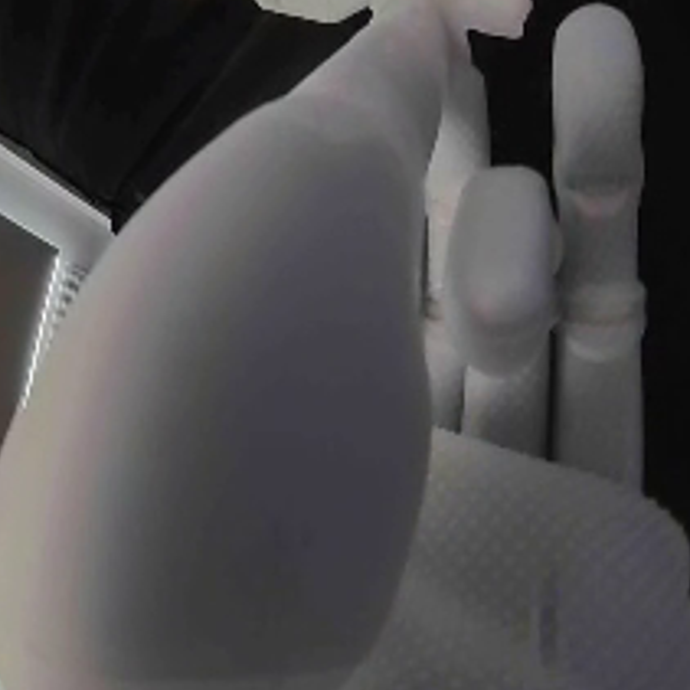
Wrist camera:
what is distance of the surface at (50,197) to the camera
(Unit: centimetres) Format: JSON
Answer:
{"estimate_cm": 133.8}
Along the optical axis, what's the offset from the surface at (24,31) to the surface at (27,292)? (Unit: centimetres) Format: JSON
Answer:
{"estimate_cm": 26.7}
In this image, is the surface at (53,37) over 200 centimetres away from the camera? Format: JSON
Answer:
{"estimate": false}
